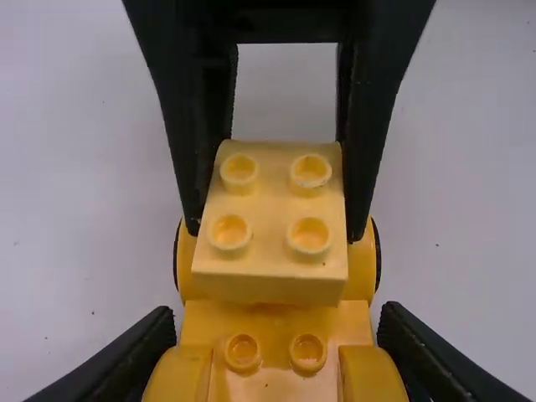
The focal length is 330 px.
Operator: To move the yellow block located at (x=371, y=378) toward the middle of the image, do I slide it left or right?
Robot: left
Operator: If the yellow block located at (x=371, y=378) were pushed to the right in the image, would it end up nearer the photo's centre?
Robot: no
